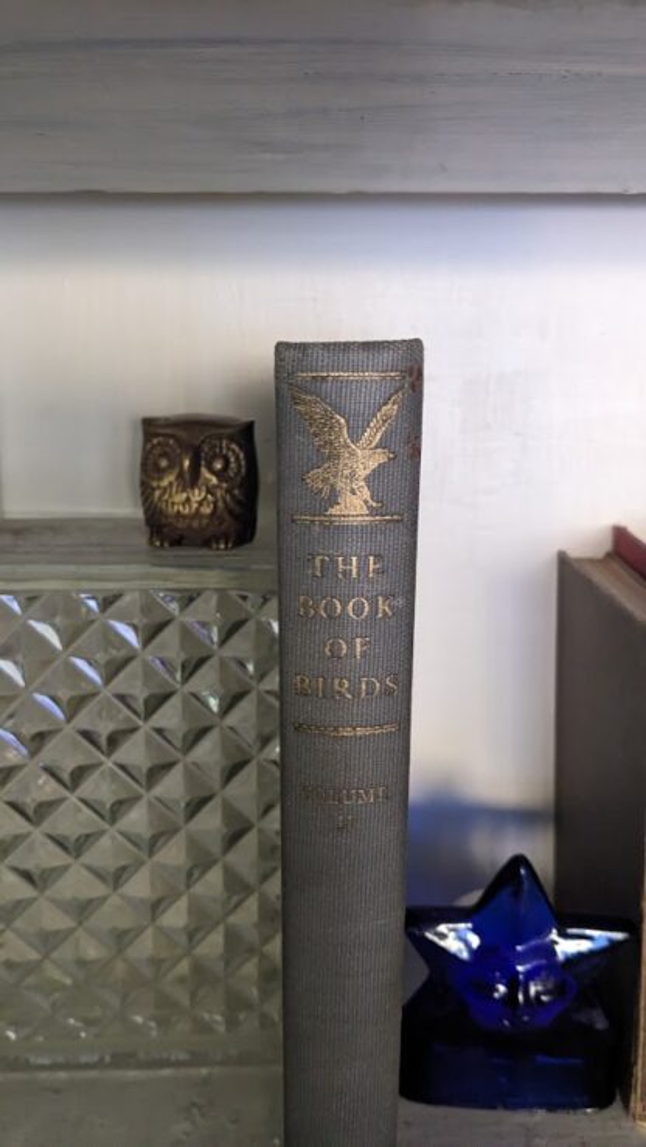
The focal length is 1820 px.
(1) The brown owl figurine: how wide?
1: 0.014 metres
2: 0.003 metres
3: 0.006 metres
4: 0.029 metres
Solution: 4
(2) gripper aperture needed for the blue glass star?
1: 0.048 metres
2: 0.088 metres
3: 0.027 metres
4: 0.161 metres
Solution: 1
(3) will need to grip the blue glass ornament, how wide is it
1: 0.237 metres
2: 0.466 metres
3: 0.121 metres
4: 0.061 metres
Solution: 4
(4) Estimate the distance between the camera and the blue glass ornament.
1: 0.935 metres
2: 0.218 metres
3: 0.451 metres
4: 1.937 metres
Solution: 3
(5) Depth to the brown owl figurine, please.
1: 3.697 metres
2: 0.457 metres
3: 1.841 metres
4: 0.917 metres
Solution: 2
